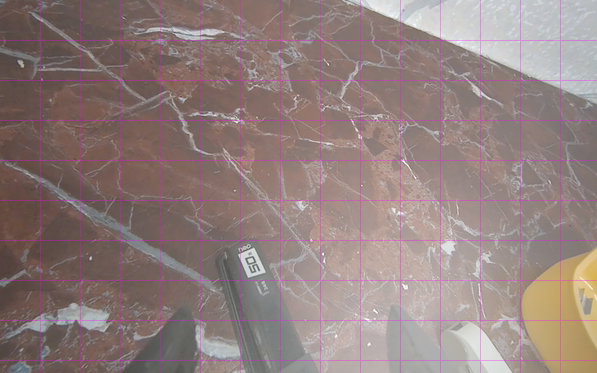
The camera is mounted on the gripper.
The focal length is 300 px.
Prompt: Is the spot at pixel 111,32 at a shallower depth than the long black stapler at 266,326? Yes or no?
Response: No

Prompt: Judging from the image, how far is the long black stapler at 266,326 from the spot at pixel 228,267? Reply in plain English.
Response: Straight line: 5.9 centimeters.

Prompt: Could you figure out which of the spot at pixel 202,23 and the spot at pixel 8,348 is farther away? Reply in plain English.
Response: The spot at pixel 202,23 is further away.

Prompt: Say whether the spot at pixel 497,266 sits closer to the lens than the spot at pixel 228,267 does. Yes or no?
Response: No

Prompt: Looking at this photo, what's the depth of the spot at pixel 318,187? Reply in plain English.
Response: Approximately 31.0 centimeters.

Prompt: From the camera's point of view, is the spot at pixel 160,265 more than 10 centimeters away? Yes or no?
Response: Yes

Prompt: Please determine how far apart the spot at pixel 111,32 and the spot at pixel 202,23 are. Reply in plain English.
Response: About 9.9 centimeters, straight-line.

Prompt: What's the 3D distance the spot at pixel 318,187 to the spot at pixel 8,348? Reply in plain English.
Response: The distance is about 25.0 centimeters.

